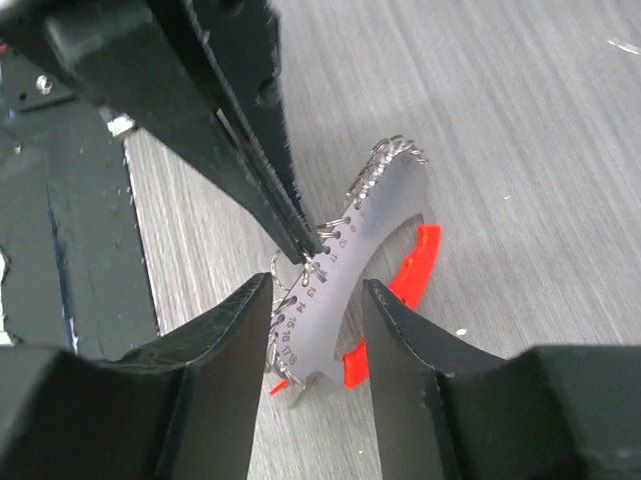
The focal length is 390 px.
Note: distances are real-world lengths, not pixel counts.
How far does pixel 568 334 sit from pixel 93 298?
1.017 feet

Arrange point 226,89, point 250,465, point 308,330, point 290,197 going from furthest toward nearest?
point 250,465 → point 308,330 → point 290,197 → point 226,89

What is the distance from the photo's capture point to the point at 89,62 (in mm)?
86

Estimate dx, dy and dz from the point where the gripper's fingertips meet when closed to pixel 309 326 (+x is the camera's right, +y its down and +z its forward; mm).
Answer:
(-3, 24, 41)

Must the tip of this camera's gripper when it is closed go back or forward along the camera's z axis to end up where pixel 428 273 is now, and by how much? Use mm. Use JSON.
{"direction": "forward", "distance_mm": 92}

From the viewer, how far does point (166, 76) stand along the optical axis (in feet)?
0.323

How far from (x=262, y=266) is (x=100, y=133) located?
0.163 meters

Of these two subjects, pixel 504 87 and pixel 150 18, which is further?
pixel 504 87

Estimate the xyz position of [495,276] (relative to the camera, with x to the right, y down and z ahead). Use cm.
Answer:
(11.1, 2.4, 25.0)

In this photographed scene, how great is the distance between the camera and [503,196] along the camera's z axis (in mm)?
261

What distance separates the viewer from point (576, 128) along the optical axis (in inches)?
10.50

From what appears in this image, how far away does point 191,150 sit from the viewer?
0.122m

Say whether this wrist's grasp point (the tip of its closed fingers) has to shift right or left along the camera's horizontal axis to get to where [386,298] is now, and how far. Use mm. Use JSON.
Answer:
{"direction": "right", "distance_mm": 22}

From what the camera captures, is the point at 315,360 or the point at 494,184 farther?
the point at 494,184

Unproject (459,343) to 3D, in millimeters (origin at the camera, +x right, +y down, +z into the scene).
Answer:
(30, 23, 85)

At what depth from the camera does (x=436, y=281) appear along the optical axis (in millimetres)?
252

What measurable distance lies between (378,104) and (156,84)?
8.19 inches

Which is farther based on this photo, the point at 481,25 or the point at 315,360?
the point at 481,25

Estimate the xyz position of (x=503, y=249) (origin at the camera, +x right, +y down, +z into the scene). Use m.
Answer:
(0.118, 0.006, 0.253)

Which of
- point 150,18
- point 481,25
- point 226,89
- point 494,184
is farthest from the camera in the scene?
point 481,25

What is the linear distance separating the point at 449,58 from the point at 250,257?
20.3cm

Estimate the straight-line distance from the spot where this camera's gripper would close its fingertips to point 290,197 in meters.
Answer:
0.035

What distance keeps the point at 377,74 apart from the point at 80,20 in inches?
9.30

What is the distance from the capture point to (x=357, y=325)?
251mm

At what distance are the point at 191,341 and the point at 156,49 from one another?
6.8 centimetres

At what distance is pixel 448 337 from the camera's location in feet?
0.291

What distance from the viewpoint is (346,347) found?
0.814 feet
